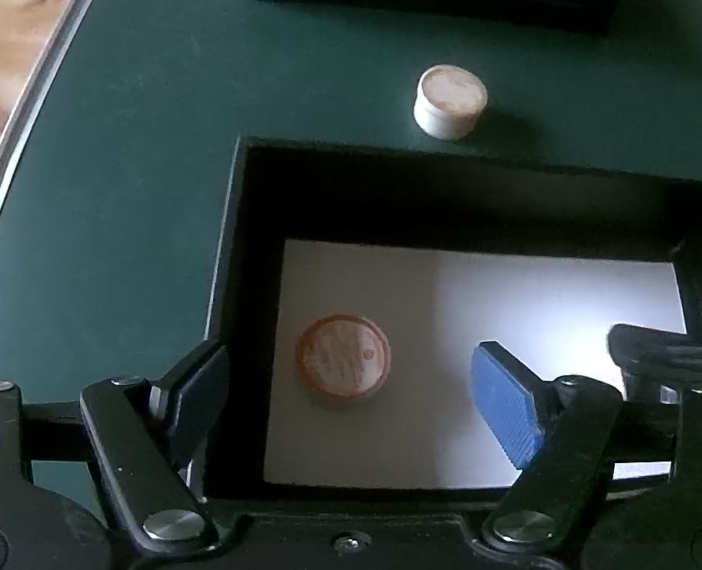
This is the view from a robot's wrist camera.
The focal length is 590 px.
> I need to know which of point 0,144 and point 171,557 is farther from the camera. Answer in a sentence.
Point 0,144 is the more distant one.
> What's the depth to point 20,85 (cm)? No need to be exact. Tell me briefly.
Approximately 33 cm.
> Point 277,279 to point 20,85, how far (cm)? No need to be exact. Tell me briefly.
23 cm or so.
> how about point 167,510, is it farther than 5 cm from the camera
Return a boolean.
true
> Checking: how far is point 277,279 from my camera right now (cm)? No need to be exact. Tell me briefly.
28 cm.
> Is the distance from the camera to point 99,231 greater than the distance to point 171,551? Return a boolean.
true
> For the log: distance between point 171,557 and point 0,144 (cm)? No need to be exact. Tell me briefly.
Best guess: 32 cm.
> Can you estimate how far point 167,510 is from point 99,231 (cm)? No need to be exact. Tell me briefly.
24 cm or so.
